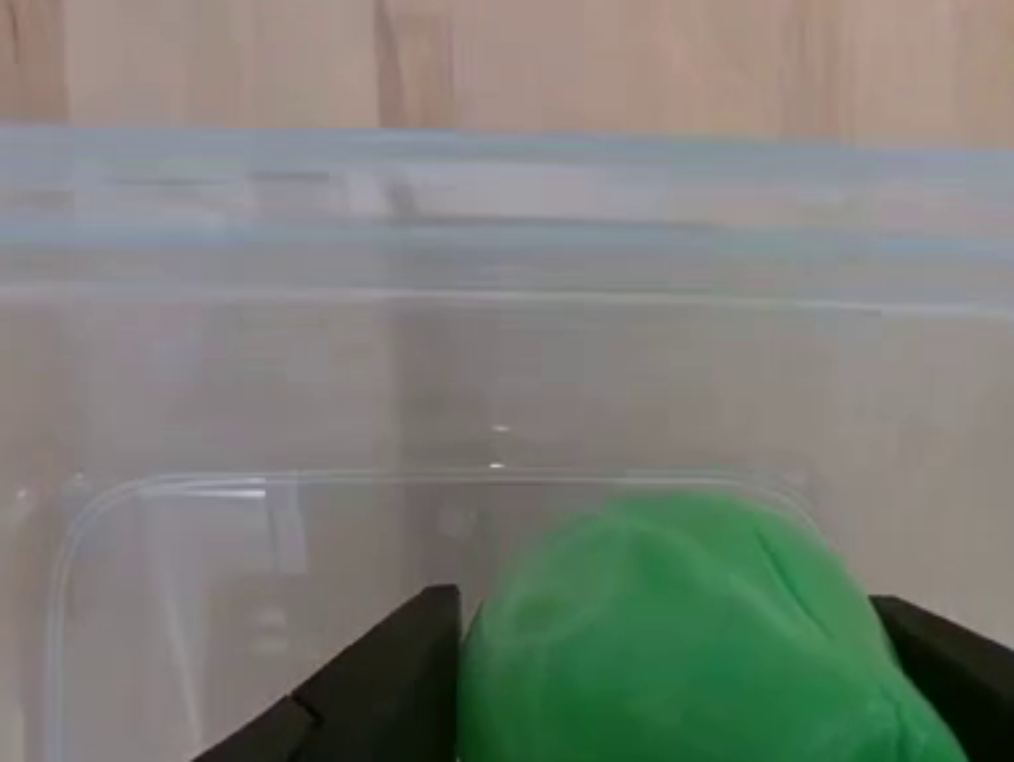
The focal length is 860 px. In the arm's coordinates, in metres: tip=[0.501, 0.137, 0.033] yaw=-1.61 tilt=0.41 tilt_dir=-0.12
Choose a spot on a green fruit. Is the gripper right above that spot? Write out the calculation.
Green fruit: pixel (704, 718)
Spot straight below the gripper: (662, 628)
Error right in the image ≈ 0.000 m
Error up in the image ≈ -0.005 m
Image right, in the arm's axes = (cos(yaw), sin(yaw)) = (cos(-1.61), sin(-1.61)) = (-0.039, -0.999)
Image up, in the arm's axes = (-sin(yaw), cos(yaw)) = (0.999, -0.039)
Move = error right × image right + error up × image up = 0.000 × (-0.039, -0.999) + (-0.005) × (0.999, -0.039) = (-0.005, 0.000) m
New position = tip + move = (0.501, 0.137) + (-0.005, 0.000) = (0.496, 0.137) m
Distance to move = √((-0.005)² + 0.000²) = 0.005 m
Lined up (within 0.02 m)? 0.005 < 0.02, so yes
